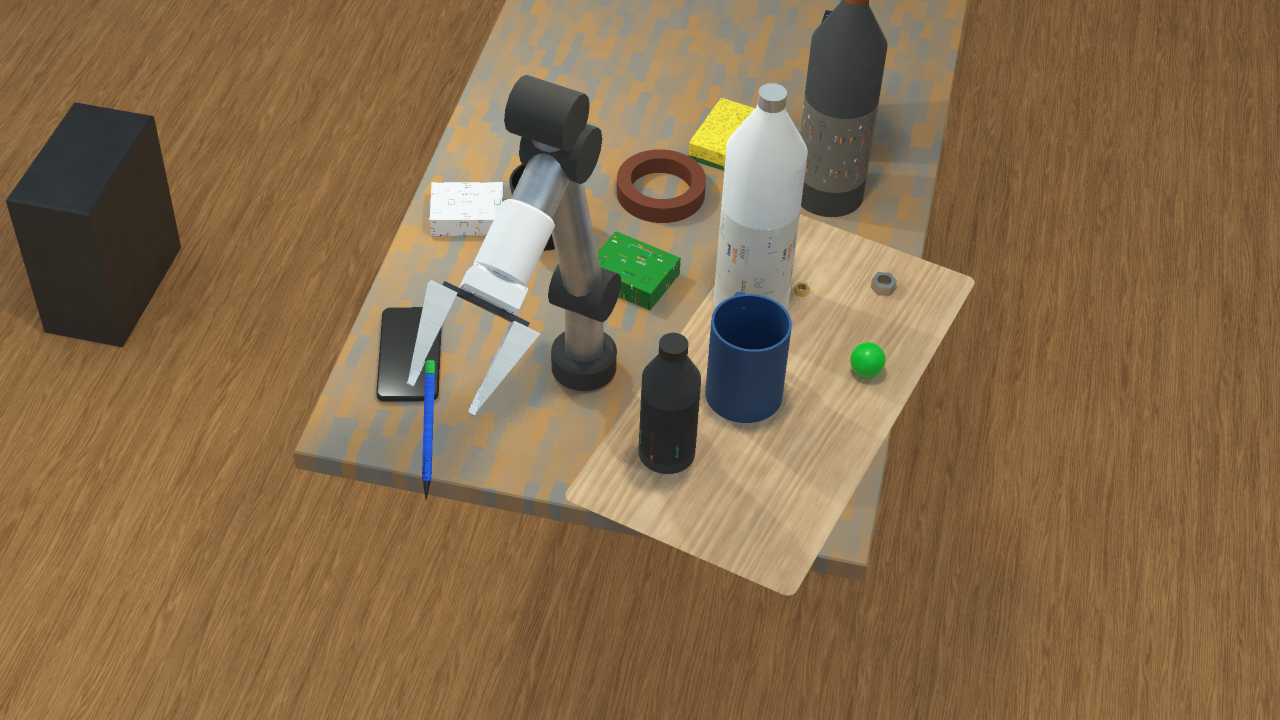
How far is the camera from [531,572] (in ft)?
9.401

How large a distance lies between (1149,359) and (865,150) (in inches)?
47.87

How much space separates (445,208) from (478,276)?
1.740 feet

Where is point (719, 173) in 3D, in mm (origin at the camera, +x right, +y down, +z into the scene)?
(100, -234, 2314)

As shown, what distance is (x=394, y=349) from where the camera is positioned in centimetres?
207.9

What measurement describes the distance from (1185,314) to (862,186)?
126.7 cm

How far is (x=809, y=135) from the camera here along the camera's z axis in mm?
2194

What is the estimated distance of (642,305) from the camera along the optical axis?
2.145 m

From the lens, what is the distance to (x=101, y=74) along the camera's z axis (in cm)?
367.1

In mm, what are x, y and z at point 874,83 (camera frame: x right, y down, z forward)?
(271, -320, 2129)

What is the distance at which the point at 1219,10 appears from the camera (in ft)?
12.905

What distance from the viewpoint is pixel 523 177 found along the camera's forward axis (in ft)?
5.686

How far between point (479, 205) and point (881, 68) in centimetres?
50.5

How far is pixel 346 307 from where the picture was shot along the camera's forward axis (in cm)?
324.7

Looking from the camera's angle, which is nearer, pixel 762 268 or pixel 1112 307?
pixel 762 268

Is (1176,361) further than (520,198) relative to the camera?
Yes

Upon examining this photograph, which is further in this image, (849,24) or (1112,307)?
(1112,307)
